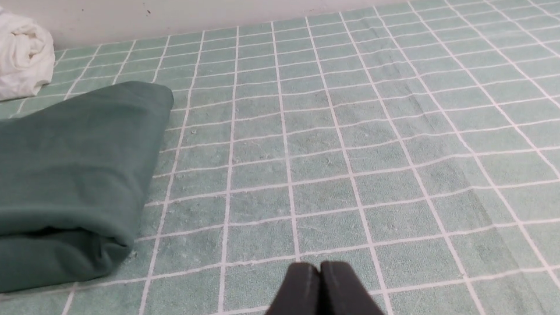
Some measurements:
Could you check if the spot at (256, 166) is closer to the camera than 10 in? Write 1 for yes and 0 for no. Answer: 0
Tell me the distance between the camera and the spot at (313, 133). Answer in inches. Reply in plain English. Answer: The spot at (313, 133) sits 18.3 in from the camera.
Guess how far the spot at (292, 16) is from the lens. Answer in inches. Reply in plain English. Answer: The distance from the camera to the spot at (292, 16) is 29.5 in.
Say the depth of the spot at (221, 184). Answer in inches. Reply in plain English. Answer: The camera is separated from the spot at (221, 184) by 16.3 in.
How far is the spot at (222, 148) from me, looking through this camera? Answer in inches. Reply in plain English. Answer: The depth of the spot at (222, 148) is 18.2 in.
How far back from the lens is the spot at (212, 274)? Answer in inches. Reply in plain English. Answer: From the lens, the spot at (212, 274) is about 13.1 in away.
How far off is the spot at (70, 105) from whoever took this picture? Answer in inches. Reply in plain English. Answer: The photo places the spot at (70, 105) at a depth of 18.7 in.
